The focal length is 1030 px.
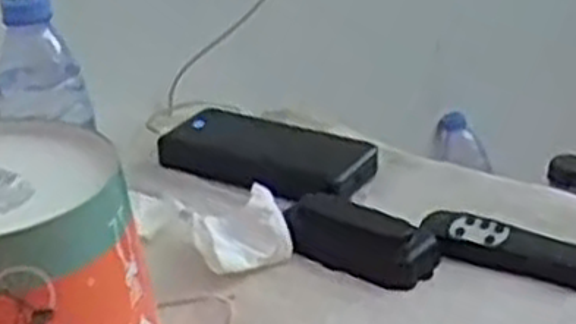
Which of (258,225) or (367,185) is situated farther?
(367,185)

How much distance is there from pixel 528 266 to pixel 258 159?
0.742 feet

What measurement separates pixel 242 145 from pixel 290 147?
3.7 cm

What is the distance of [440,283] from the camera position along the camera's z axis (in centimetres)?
62.5

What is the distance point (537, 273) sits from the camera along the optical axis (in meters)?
0.636

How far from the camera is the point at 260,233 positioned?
2.141 ft

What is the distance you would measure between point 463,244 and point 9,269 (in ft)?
1.051

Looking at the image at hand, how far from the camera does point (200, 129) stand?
0.816 meters

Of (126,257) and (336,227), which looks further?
(336,227)

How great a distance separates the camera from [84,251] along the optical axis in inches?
18.10

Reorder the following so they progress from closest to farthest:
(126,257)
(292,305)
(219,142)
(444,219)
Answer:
1. (126,257)
2. (292,305)
3. (444,219)
4. (219,142)

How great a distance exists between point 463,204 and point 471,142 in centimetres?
81.0

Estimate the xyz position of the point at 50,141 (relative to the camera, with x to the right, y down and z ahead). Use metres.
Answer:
(-0.123, -0.011, 0.534)

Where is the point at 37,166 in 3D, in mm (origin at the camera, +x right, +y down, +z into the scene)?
(-125, 2, 513)

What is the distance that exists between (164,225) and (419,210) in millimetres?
179

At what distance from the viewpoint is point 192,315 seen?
0.609m

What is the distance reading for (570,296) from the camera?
606 millimetres

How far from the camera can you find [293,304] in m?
0.614

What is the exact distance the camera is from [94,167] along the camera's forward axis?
19.77 inches

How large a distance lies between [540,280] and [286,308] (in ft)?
0.507

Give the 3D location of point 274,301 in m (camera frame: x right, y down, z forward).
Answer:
(-0.008, 0.083, 0.615)

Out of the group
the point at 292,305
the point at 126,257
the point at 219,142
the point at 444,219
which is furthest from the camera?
the point at 219,142

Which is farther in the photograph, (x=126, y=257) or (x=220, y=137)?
(x=220, y=137)
